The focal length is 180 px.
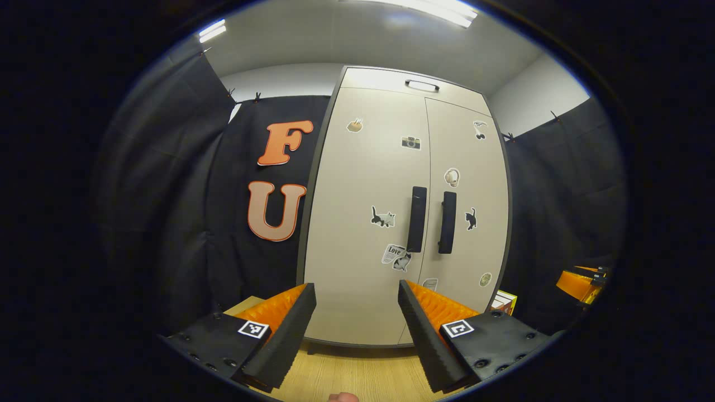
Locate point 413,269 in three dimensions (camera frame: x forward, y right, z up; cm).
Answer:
(34.3, 12.4, -16.0)

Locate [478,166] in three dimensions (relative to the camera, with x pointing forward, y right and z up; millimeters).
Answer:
(365, 311, 104)

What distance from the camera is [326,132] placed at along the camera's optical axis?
0.40 m

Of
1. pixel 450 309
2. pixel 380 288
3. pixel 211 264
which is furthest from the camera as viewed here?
pixel 211 264

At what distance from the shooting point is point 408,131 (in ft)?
1.27

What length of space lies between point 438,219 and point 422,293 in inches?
10.56

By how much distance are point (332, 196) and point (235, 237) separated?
2.528 ft

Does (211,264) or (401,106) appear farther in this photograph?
(211,264)

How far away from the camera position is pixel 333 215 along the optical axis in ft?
1.20

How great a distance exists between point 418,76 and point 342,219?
574 mm

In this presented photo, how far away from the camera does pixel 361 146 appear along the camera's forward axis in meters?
0.39

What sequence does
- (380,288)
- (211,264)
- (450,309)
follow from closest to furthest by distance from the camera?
(450,309) < (380,288) < (211,264)

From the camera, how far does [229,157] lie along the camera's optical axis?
767 mm

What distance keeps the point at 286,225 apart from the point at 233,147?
0.59 metres

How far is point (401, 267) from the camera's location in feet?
1.13

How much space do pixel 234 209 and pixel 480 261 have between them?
1.06m

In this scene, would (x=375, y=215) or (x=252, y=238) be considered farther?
(x=252, y=238)

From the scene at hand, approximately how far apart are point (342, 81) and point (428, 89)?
0.27 metres

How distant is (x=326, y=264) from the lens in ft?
1.15

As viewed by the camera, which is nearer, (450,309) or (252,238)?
(450,309)

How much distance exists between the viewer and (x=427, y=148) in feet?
1.24

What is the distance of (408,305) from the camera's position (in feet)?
0.35

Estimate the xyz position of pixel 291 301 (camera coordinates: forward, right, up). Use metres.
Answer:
(0.108, -0.047, -0.082)
